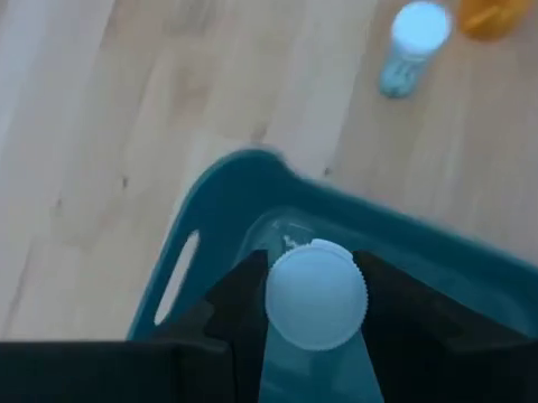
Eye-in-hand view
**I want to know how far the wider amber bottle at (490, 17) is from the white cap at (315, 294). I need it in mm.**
Best guess: 212 mm.

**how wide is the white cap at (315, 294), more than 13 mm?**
yes

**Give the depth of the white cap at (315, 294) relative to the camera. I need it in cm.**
Estimated at 9.2 cm.

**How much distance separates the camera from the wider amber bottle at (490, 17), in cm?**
Looks like 21.1 cm.

